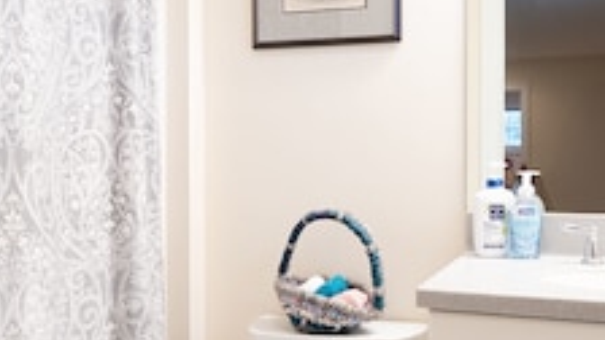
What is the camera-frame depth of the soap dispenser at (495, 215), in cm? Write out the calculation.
Edge pixels: (498, 164), (486, 257)
Actual size across the line of sight: about 22.7 cm
Size in the image = sqrt((498 - 486)^2 + (257 - 164)^2) = 94 px
Focal length: about 680 px
Depth = focal length * actual size / size in the image = 680 * 22.7 / 94 = 164.2 cm
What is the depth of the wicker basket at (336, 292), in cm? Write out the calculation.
Edge pixels: (330, 208), (330, 334)
Actual size across the line of sight: about 29.9 cm
Size in the image = 334 - 208 = 126 px
Depth = focal length * actual size / size in the image = 680 * 29.9 / 126 = 161.4 cm
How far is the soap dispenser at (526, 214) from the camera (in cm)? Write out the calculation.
Edge pixels: (531, 170), (522, 259)
Actual size across the line of sight: about 21.7 cm
Size in the image = sqrt((531 - 522)^2 + (259 - 170)^2) = 89 px
Depth = focal length * actual size / size in the image = 680 * 21.7 / 89 = 165.8 cm
